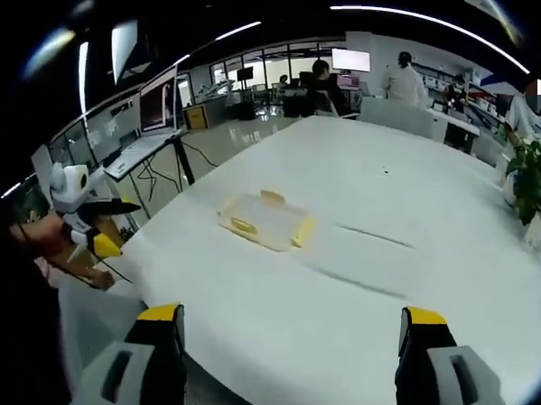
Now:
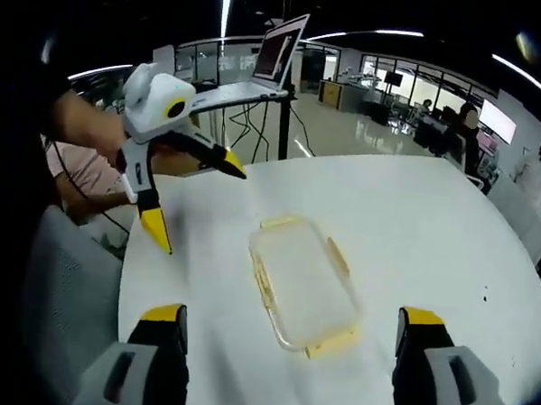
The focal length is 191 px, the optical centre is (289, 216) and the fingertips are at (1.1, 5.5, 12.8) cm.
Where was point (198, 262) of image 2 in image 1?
[188, 255]
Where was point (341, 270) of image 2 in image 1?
[279, 201]
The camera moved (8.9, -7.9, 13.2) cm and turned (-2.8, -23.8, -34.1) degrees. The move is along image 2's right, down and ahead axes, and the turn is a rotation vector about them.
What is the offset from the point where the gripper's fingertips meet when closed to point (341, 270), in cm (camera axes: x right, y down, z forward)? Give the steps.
Match in image 1: (279, 201)
Lens distortion: too large to triangulate
Estimated depth ≈ 23.8 cm
Right of the camera ≈ 6.8 cm
Down from the camera ≈ 7.1 cm
Offset = (right, down, depth) − fingertips = (6.8, 7.1, 23.8) − (1.1, 5.5, 12.8) = (5.7, 1.6, 11.0) cm
Would closing now pinch that exact spot? no
